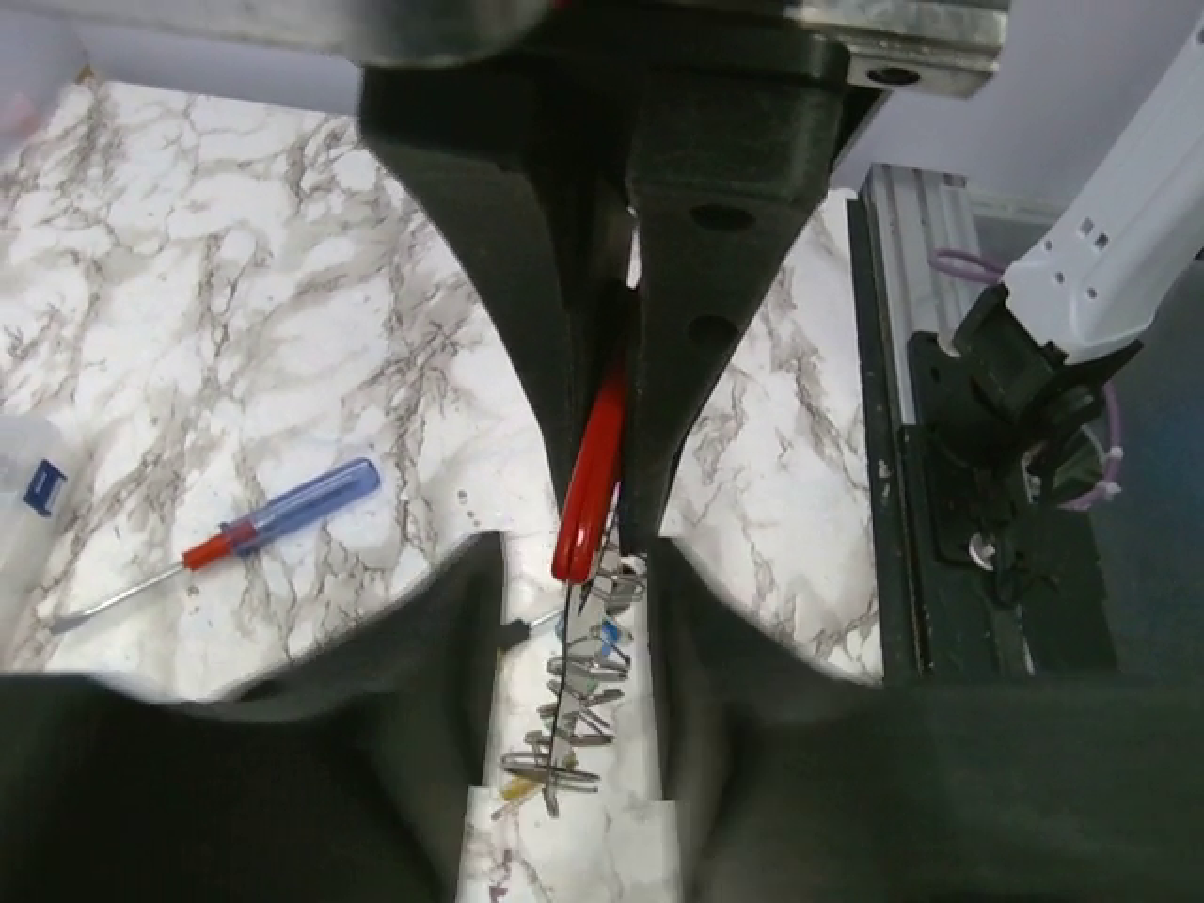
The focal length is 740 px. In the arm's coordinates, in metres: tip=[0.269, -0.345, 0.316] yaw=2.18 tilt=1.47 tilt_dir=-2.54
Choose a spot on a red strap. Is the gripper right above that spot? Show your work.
Red strap: at (595, 471)
Going straight down, the gripper lands at: (574, 554)
Gap right in the picture ≈ 0.003 m
Gap up in the picture ≈ 0.006 m
Picture right, in the arm's axes = (cos(yaw), sin(yaw)) = (cos(2.18), sin(2.18)) = (-0.572, 0.820)
Picture up, in the arm's axes = (-sin(yaw), cos(yaw)) = (-0.820, -0.572)
Move = gap right × picture right + gap up × picture up = 0.003 × (-0.572, 0.820) + 0.006 × (-0.820, -0.572) = (-0.007, -0.001) m
Target = tip + move = (0.269, -0.345) + (-0.007, -0.001) = (0.262, -0.346) m
Length of the move = √((-0.007)² + (-0.001)²) = 0.007 m
Lined up (within 0.02 m)? 0.007 < 0.02, so yes
